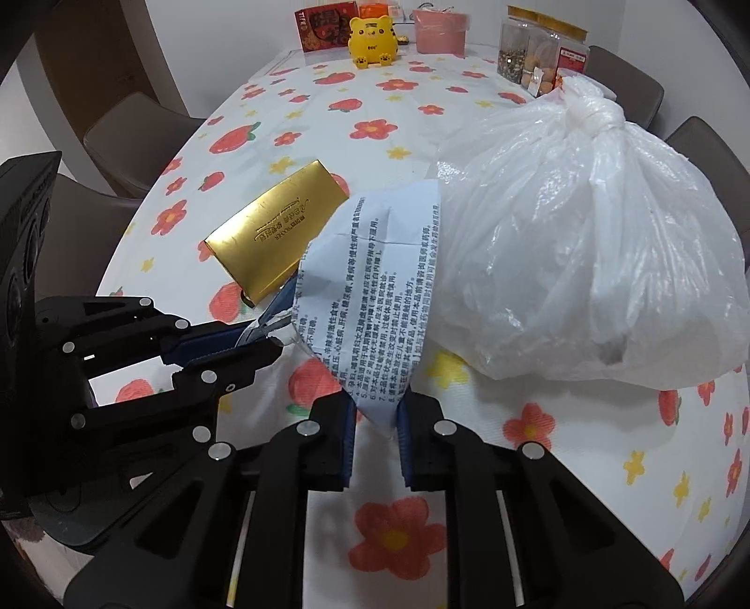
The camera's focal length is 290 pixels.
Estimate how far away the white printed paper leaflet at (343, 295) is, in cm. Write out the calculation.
Actual span ≈ 4.4 cm
Endpoints: (296, 287), (429, 310)
Span in the image = √((429 − 296)² + (310 − 287)²) = 135 px
Depth = focal length × actual span ÷ span in the image = 290 × 4.4 ÷ 135 = 9.5 cm
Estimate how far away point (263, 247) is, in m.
0.169
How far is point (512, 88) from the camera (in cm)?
37.3
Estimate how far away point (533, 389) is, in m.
0.149
